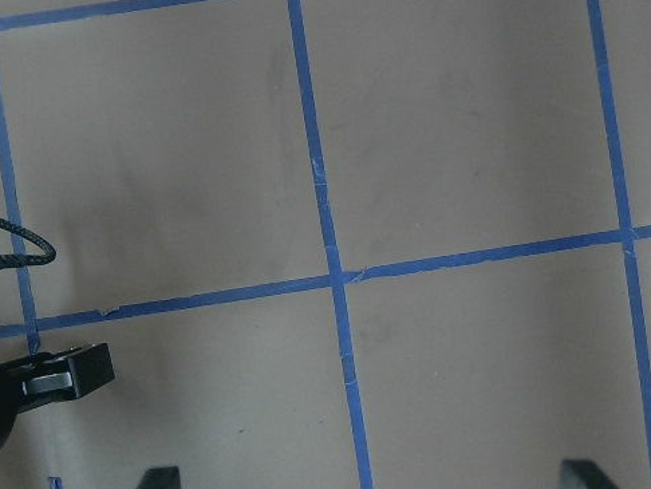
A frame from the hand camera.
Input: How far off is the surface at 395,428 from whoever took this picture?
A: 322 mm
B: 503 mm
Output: B
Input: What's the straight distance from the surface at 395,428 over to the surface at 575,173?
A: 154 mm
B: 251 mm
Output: B
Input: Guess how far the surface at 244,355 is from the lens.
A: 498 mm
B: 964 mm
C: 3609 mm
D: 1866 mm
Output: A
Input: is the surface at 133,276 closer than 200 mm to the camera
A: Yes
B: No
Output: B
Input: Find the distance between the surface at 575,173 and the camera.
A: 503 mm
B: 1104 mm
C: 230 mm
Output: A
